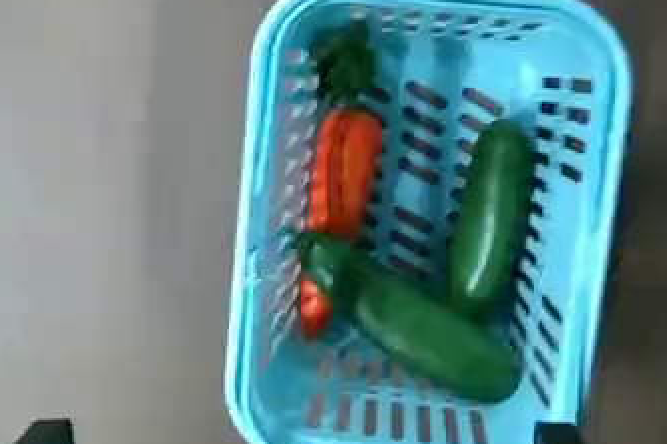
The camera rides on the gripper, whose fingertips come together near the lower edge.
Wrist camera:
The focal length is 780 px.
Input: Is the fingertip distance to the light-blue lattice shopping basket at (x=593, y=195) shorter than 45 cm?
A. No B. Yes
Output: B. Yes
